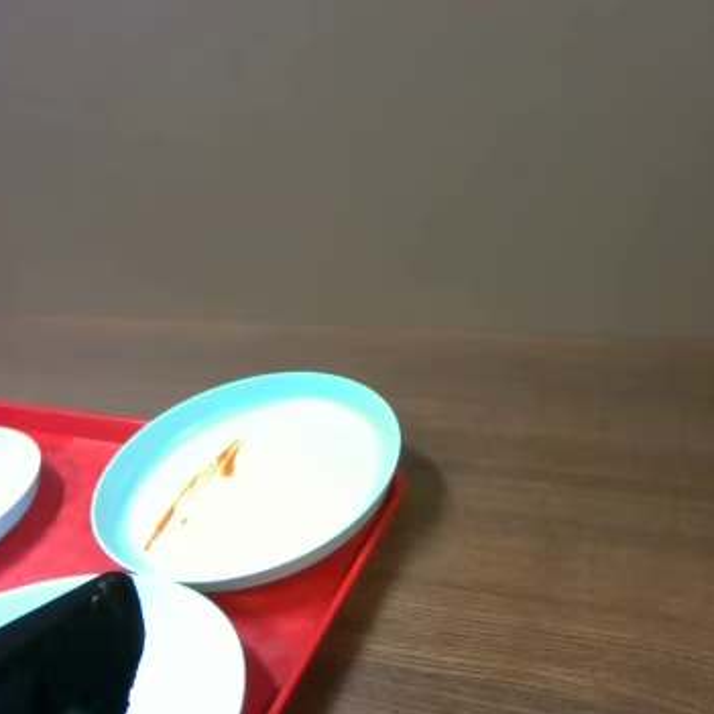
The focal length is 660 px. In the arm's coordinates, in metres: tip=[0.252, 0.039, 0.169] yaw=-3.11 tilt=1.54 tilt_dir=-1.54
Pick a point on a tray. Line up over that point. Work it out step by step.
Tray: pixel (338, 566)
Going straight down, the gripper lands: below the image
Offset right in the image ≈ -0.072 m
Offset up in the image ≈ 0.197 m
Image right, in the arm's axes = (cos(yaw), sin(yaw)) = (cos(-3.11), sin(-3.11)) = (-1.000, -0.032)
Image up, in the arm's axes = (-sin(yaw), cos(yaw)) = (0.032, -1.000)
Move = offset right * image right + offset up * image up = -0.072 * (-1.000, -0.032) + 0.197 * (0.032, -1.000) = (0.078, -0.195) m
Target = tip + move = (0.252, 0.039) + (0.078, -0.195) = (0.330, -0.156) m
Distance to move = sqrt(0.078^2 + (-0.195)^2) = 0.210 m
Lined up to begin with (within 0.02 m)? 0.210 >= 0.02, so no
